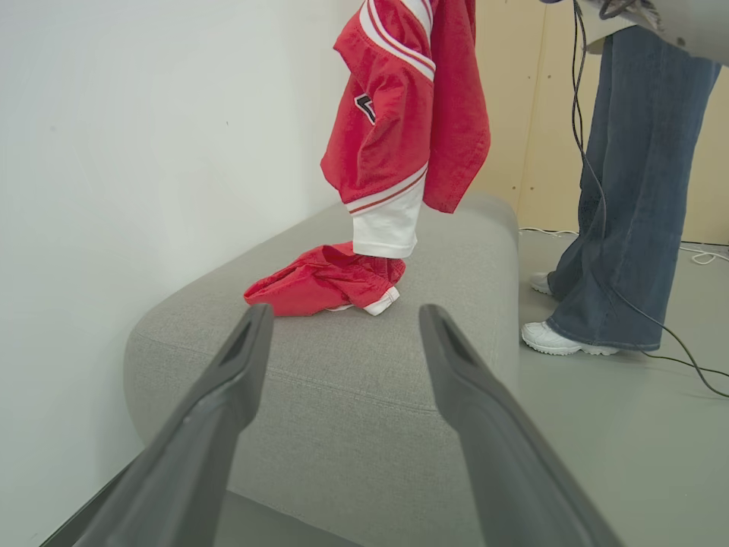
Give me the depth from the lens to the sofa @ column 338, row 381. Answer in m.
Approximately 0.411m.
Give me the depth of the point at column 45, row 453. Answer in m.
Approximately 0.488m.
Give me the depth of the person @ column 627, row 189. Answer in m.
Approximately 0.819m.
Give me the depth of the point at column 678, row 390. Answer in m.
Approximately 0.849m.
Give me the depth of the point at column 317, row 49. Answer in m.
Approximately 0.931m.
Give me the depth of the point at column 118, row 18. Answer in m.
Approximately 0.466m.
